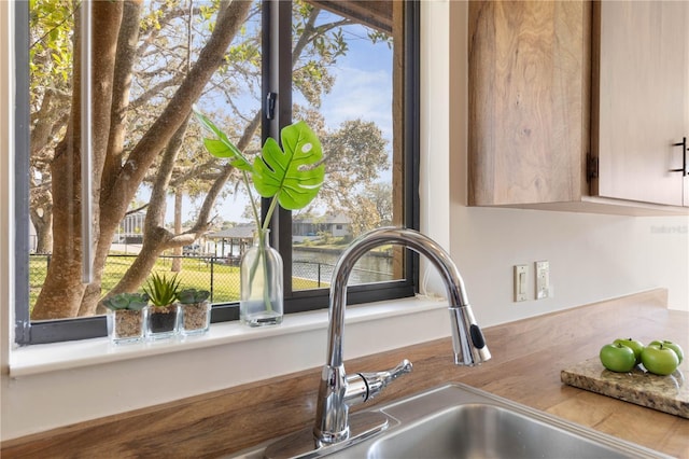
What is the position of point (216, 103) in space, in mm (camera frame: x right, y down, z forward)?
(-303, -298, 938)

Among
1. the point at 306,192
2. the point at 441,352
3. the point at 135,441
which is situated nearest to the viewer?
the point at 135,441

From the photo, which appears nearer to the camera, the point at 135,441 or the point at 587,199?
the point at 135,441

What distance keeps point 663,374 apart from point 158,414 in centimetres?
118

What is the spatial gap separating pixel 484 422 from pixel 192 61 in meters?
1.07

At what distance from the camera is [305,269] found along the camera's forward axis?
3.42 feet

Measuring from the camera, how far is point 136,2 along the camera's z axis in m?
0.85

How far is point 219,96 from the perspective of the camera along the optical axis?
36.9 inches

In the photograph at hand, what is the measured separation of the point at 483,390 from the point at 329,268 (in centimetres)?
51

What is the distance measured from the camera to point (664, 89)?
1155 millimetres

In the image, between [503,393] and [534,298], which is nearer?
[503,393]

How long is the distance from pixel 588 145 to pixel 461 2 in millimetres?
561

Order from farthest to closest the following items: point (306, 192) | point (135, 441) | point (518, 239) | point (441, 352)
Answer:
point (518, 239), point (441, 352), point (306, 192), point (135, 441)

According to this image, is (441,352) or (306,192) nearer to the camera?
(306,192)

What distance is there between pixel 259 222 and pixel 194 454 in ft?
1.52

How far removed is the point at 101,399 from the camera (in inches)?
24.8

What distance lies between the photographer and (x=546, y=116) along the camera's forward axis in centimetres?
98

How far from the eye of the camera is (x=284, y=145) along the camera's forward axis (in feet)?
2.70

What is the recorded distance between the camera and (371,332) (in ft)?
3.10

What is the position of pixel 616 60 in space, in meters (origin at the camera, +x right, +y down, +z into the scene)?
(0.67, -0.41, 0.97)

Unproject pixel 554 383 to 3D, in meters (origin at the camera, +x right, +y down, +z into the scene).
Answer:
(0.57, 0.42, 1.08)

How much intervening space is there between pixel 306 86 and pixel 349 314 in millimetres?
601

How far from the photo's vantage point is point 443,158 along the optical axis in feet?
3.69
